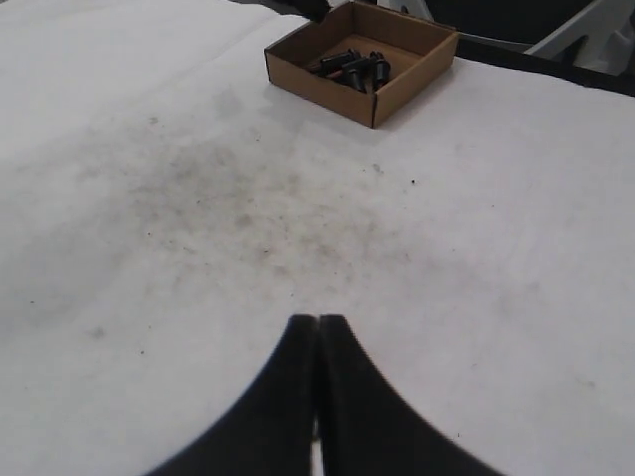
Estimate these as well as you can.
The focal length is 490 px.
Looking through the camera, the box seen at (x=398, y=94) is about 49.2 centimeters away.
The scene depth at point (x=429, y=378) is 32.0 centimeters.
The depth of point (x=18, y=381) is 33.3 centimeters.
The image puts point (x=503, y=51) at a depth of 57.5 centimeters.
Point (x=217, y=446) has a depth from the camera of 6.7 centimeters.
The range from the camera to point (x=457, y=125) is 48.8 centimeters.
From the look of it, point (x=438, y=156) is 45.9 centimeters from the camera.
Measured from the camera, point (x=505, y=19) is 75.9 centimeters away.
